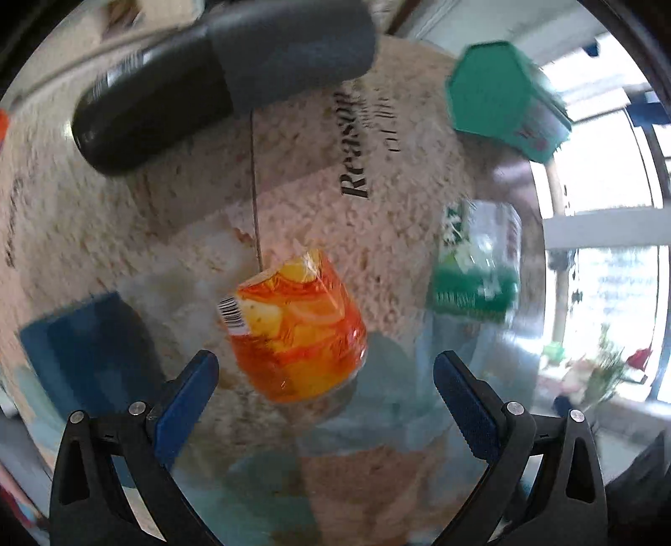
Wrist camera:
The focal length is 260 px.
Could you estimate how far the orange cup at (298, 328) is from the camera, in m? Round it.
0.10 m

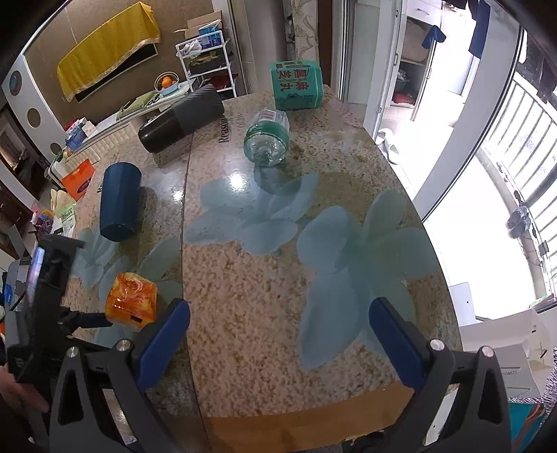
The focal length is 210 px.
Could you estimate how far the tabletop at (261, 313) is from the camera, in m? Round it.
0.22 m

